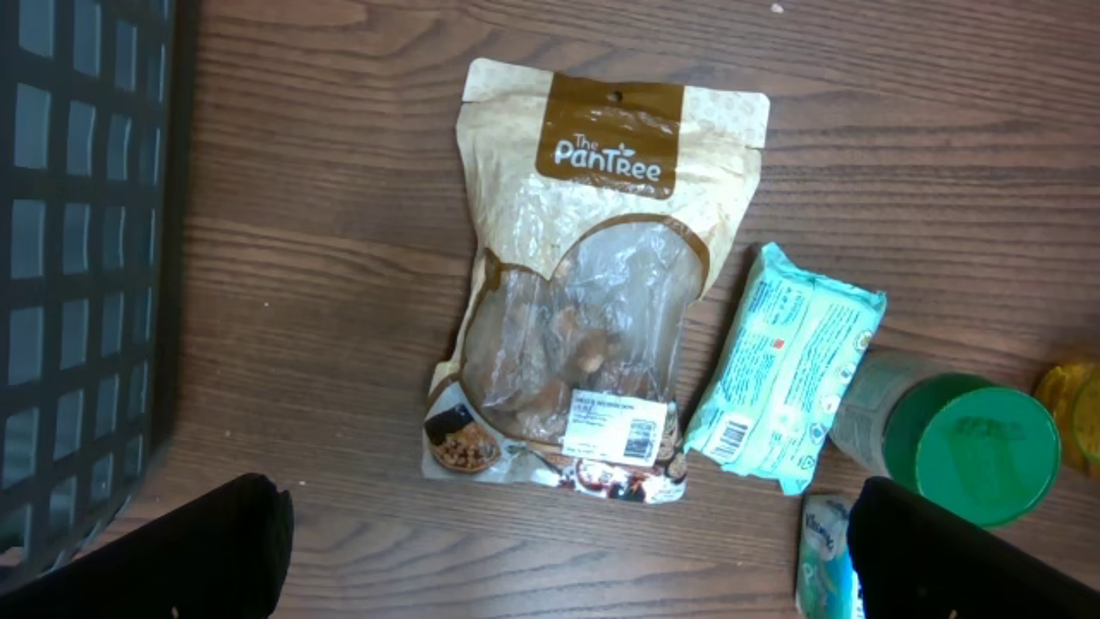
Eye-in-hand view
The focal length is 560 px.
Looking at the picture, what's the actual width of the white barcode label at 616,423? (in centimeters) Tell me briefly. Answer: The white barcode label at 616,423 is roughly 4.8 centimetres across.
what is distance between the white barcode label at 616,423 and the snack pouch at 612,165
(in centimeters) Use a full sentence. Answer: The white barcode label at 616,423 and the snack pouch at 612,165 sit about 12.9 centimetres from each other.
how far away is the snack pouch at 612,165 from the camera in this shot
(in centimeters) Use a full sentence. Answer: From the lens, the snack pouch at 612,165 is about 27.5 centimetres away.
